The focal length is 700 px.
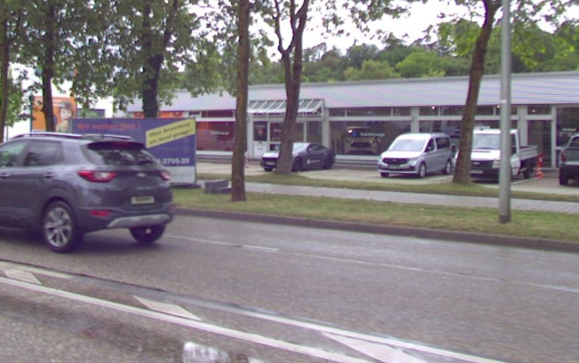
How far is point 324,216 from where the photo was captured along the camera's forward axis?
1347 cm

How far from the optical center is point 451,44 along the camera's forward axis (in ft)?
77.1

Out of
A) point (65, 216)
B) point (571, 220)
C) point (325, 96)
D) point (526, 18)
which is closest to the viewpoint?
point (65, 216)

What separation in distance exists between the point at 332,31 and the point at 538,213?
45.9 feet

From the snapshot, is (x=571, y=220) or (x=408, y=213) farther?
(x=408, y=213)

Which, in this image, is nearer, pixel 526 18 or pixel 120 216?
pixel 120 216

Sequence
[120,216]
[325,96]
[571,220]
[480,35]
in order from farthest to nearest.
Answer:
1. [325,96]
2. [480,35]
3. [571,220]
4. [120,216]

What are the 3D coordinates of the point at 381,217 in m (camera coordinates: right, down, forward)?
(1.68, 0.63, 13.36)

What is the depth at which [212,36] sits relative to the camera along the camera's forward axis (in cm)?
2730

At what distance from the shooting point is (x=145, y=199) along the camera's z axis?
7.69m

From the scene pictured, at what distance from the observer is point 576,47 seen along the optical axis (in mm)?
21263

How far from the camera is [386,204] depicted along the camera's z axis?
1576 centimetres

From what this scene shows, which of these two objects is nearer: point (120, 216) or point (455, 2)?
point (120, 216)

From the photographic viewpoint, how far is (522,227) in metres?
11.9

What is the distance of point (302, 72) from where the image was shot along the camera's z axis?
21.9m

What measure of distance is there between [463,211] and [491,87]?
20.2m

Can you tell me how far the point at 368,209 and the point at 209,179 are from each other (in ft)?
22.9

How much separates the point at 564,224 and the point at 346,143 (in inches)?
1243

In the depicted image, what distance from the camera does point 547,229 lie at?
11.7m

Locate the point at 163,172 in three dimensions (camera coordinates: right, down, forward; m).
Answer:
(-1.44, -0.10, 7.83)

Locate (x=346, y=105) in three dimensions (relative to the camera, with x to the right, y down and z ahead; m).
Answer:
(2.94, -3.90, 36.98)

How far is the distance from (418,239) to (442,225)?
71 centimetres

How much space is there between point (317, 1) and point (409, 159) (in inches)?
309
